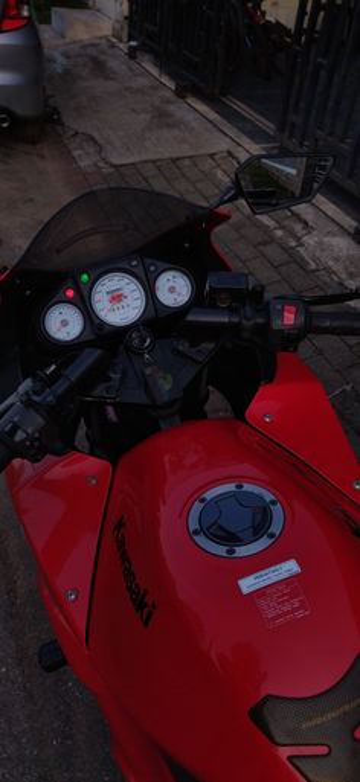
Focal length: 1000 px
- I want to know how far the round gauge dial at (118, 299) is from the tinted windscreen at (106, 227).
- My estimate is 0.16 m.
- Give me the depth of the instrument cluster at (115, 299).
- About 1.47 m.
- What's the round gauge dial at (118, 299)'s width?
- 0.08 m wide.
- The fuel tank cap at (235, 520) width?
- Around 0.12 m across.
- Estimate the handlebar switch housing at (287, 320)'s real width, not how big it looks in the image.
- Around 0.05 m across.
